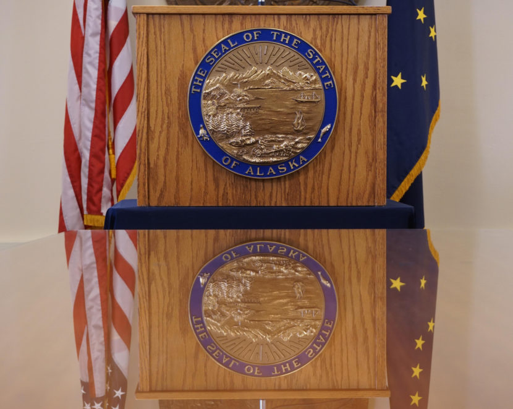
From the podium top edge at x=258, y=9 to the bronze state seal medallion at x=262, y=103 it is 0.22 m.
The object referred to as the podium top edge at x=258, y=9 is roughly 0.61 m long.
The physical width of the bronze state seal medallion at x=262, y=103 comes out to 0.35 m.
